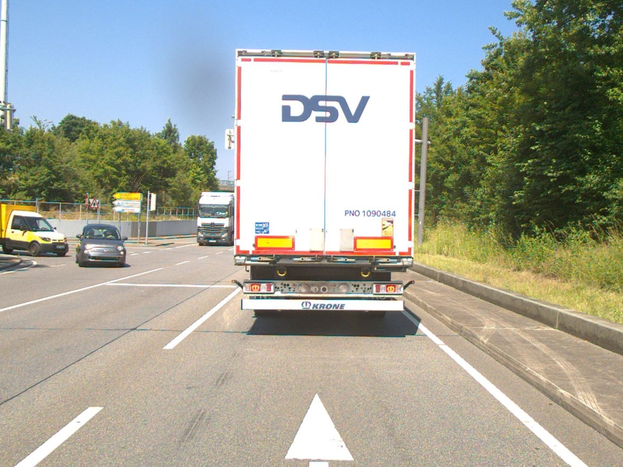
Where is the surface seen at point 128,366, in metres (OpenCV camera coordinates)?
(-2.03, 1.42, 7.99)

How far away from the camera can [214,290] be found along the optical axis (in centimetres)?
1804

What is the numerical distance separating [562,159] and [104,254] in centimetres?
1649

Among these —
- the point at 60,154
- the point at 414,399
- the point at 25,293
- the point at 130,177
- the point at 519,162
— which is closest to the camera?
the point at 414,399

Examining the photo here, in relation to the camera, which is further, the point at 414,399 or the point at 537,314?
the point at 537,314

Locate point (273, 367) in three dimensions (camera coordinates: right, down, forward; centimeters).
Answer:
(-42, 143, 797)

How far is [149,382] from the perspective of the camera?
7150 millimetres

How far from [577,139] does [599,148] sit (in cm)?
72

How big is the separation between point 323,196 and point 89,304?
6247 mm

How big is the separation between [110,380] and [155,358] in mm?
1273

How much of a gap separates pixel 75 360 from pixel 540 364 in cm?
530

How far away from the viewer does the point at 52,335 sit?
10215mm

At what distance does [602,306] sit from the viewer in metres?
11.6

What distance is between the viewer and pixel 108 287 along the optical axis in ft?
59.9

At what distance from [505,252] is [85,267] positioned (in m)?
15.3

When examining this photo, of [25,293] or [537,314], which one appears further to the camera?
[25,293]

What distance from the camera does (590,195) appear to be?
17749 millimetres

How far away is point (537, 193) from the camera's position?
19911 millimetres

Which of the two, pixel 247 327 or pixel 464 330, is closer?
pixel 464 330

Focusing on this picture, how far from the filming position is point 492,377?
24.8ft

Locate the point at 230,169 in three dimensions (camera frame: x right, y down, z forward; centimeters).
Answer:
(-114, -86, 1003)

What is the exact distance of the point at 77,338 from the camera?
981 cm

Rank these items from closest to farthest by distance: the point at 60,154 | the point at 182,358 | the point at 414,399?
the point at 414,399, the point at 182,358, the point at 60,154
